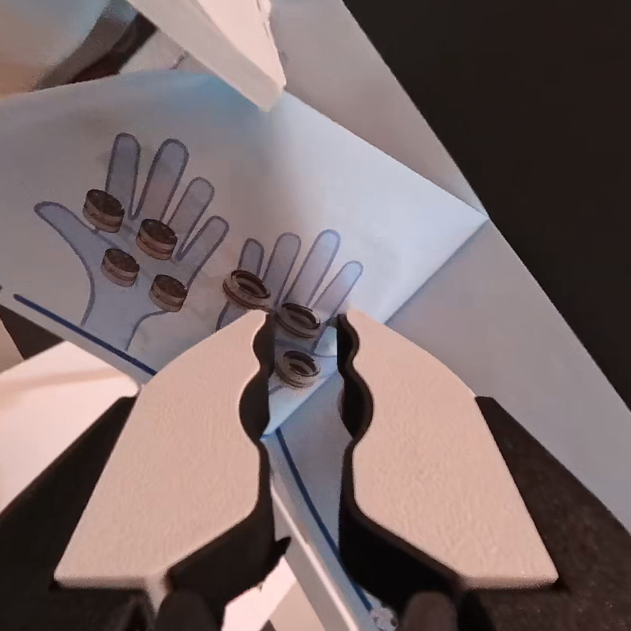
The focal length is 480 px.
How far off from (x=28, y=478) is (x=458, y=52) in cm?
29.7

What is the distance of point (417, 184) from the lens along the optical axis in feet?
0.44

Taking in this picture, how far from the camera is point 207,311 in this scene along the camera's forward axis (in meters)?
0.15

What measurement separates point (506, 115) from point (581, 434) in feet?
0.31

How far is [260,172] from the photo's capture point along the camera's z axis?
12.7 centimetres

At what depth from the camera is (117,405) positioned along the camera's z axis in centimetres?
9.1

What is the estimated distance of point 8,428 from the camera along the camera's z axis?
0.903 feet

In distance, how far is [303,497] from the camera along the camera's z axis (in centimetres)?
16.4

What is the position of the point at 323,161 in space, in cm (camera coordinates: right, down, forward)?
(0.2, -3.9, 12.7)

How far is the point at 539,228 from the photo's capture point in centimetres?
14.1

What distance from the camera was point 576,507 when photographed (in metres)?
0.07

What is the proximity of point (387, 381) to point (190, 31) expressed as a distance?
76 mm

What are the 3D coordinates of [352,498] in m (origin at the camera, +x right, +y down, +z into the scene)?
(0.006, 0.029, 0.072)

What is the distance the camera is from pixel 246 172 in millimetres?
127

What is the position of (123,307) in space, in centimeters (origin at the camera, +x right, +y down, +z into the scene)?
(-6.1, -0.2, 15.0)
